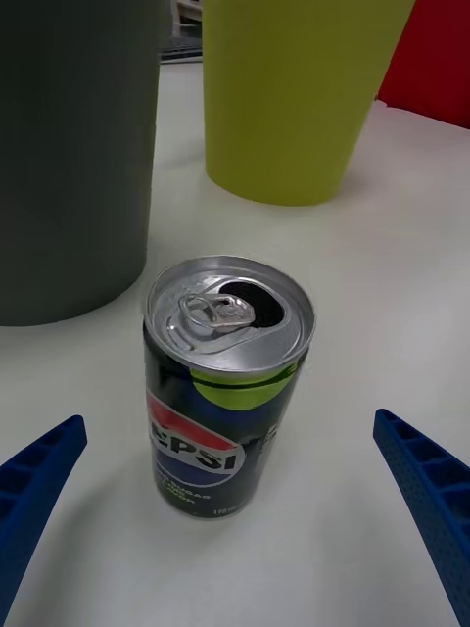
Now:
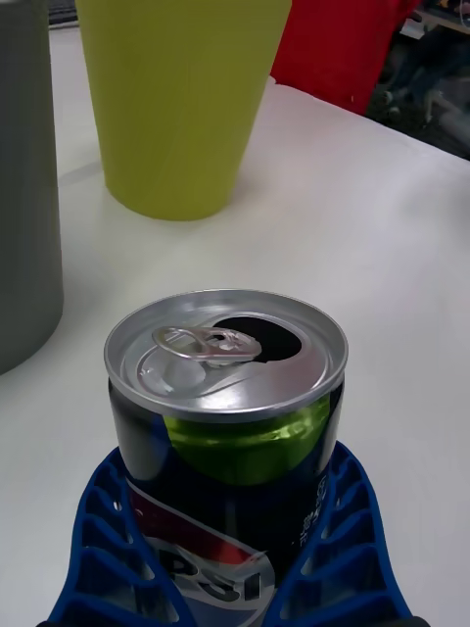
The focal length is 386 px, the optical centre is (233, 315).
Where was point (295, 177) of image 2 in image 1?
[408, 184]
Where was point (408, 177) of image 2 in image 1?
out of view
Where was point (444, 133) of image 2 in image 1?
out of view
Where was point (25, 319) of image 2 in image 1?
[100, 251]
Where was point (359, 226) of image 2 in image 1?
out of view
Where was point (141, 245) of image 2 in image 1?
[234, 222]
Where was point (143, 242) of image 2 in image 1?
[236, 220]
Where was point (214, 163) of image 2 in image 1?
[324, 139]
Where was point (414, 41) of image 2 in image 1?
out of view
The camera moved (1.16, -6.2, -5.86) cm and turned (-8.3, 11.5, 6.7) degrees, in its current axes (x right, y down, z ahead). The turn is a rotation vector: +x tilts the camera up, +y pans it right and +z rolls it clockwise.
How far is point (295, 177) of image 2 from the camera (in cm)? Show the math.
Same point in image 1: (408, 184)
Lens distortion: small
With the camera's turn undone = (408, 184) rotated by (8.3, -11.5, -6.7) degrees = (310, 113)
Parallax in y = 113 − 177 = -64 px
Pixels from centre = 113 − 315 = -202 px
Depth = (focal length × move down − pixels from centre × move ahead) ÷ parallax = (386 × (-6.2) − (-202) × (-5.86)) ÷ (-64) = (-2393.2 − 1183.72) ÷ (-64) = -3576.92 ÷ (-64) = 55.9 cm
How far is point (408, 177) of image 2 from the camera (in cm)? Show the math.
Same point in image 1: out of view, so can't triangulate
Depth ≈ 62.6 cm
